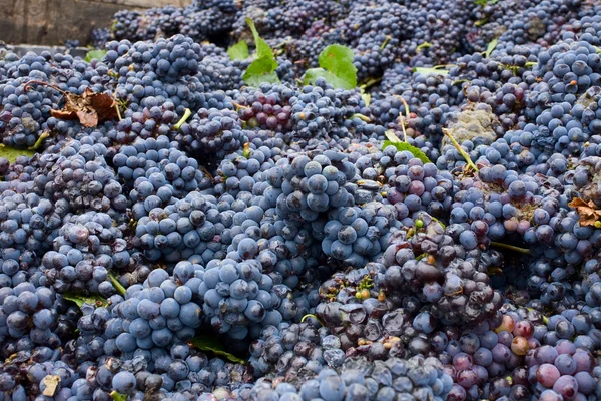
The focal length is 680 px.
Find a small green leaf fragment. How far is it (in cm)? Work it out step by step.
Position in the image: (260, 62)
Edge pixels: (249, 18), (262, 82)
Apparent span = sqrt((262 - 249)^2 + (82 - 18)^2) = 65 px
Real span ≈ 5.7 cm
Distance = focal length * real span / apparent span = 680 * 5.7 / 65 = 59.6 cm
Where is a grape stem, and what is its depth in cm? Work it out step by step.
Position in the image: (461, 150)
Edge pixels: (443, 128), (478, 171)
Apparent span = sqrt((478 - 443)^2 + (171 - 128)^2) = 55 px
Real span ≈ 3.7 cm
Distance = focal length * real span / apparent span = 680 * 3.7 / 55 = 45.7 cm
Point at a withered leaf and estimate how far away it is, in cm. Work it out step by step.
Position in the image: (87, 108)
Edge pixels: (51, 110), (116, 106)
Apparent span = sqrt((116 - 51)^2 + (110 - 106)^2) = 65 px
Real span ≈ 4.6 cm
Distance = focal length * real span / apparent span = 680 * 4.6 / 65 = 48.1 cm
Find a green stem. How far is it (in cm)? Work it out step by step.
Position in the image: (402, 119)
Edge pixels: (402, 97), (405, 141)
Apparent span = sqrt((405 - 402)^2 + (141 - 97)^2) = 44 px
Real span ≈ 3.5 cm
Distance = focal length * real span / apparent span = 680 * 3.5 / 44 = 54.1 cm
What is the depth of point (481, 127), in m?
0.49
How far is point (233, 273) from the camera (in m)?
0.37
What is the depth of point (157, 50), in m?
0.49
